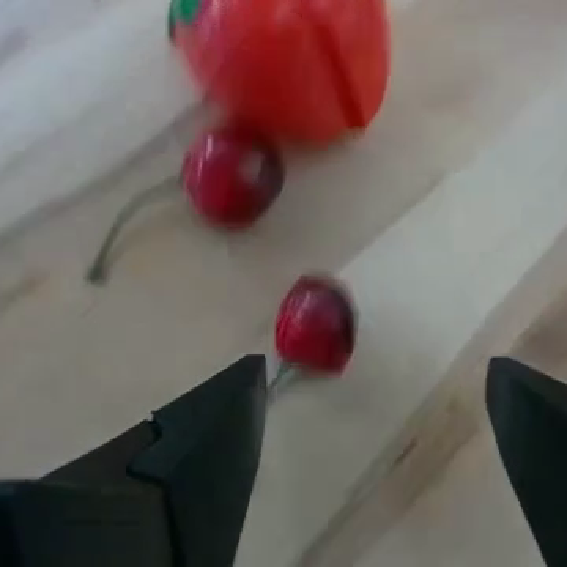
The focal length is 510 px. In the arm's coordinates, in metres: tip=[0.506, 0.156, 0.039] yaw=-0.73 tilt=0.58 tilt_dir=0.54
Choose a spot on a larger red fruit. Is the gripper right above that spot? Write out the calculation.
Larger red fruit: at (289, 57)
Spot straight below the gripper: (359, 379)
Error right in the picture ≈ -0.022 m
Error up in the picture ≈ 0.059 m
Picture right, in the arm's axes = (cos(yaw), sin(yaw)) = (cos(-0.73), sin(-0.73)) = (0.745, -0.667)
Picture up, in the arm's axes = (-sin(yaw), cos(yaw)) = (0.667, 0.745)
Move = error right · picture right + error up · picture up = -0.022 · (0.745, -0.667) + 0.059 · (0.667, 0.745) = (0.023, 0.059) m
New position = tip + move = (0.506, 0.156) + (0.023, 0.059) = (0.529, 0.215) m
Distance to move = √(0.023² + 0.059²) = 0.063 m
Lined up (within 0.02 m)? 0.063 ≥ 0.02, so no
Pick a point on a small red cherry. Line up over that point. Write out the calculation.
Small red cherry: at (315, 322)
Spot straight below the gripper: (359, 379)
Error right in the picture ≈ -0.013 m
Error up in the picture ≈ 0.013 m
Picture right, in the arm's axes = (cos(yaw), sin(yaw)) = (cos(-0.73), sin(-0.73)) = (0.745, -0.667)
Picture up, in the arm's axes = (-sin(yaw), cos(yaw)) = (0.667, 0.745)
Move = error right · picture right + error up · picture up = -0.013 · (0.745, -0.667) + 0.013 · (0.667, 0.745) = (-0.001, 0.018) m
New position = tip + move = (0.506, 0.156) + (-0.001, 0.018) = (0.505, 0.174) m
Distance to move = √((-0.001)² + 0.018²) = 0.018 m
Lined up already (within 0.02 m)? 0.018 < 0.02, so yes
